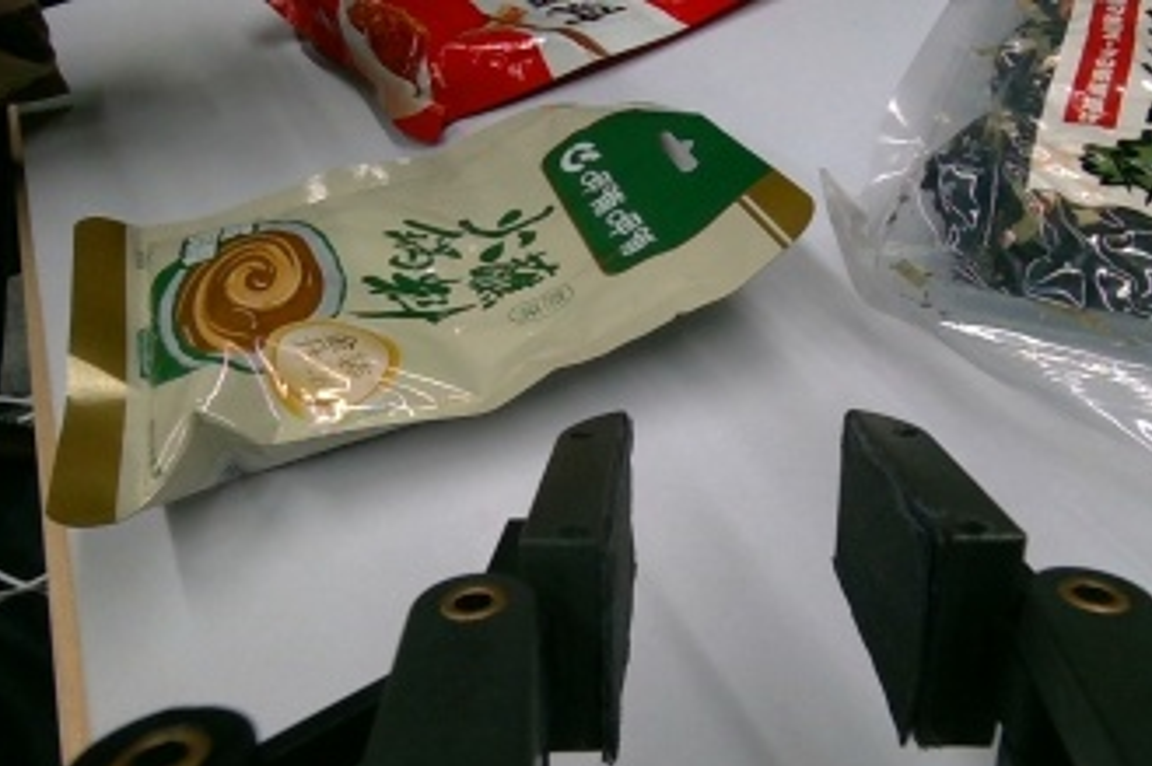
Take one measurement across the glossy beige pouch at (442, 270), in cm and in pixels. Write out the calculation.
True size: about 17.4 cm
Edges: (72, 379), (777, 172)
Apparent size = sqrt((777 - 72)^2 + (379 - 172)^2) = 735 px
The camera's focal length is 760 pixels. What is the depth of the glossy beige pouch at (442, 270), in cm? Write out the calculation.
Depth = focal length * true size / apparent size = 760 * 17.4 / 735 = 18.0 cm
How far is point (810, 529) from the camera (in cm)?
15.7
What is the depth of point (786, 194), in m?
0.175
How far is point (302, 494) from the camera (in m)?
0.175
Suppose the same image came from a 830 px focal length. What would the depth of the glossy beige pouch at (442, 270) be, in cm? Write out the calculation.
Depth = focal length * true size / apparent size = 830 * 17.4 / 735 = 19.6 cm
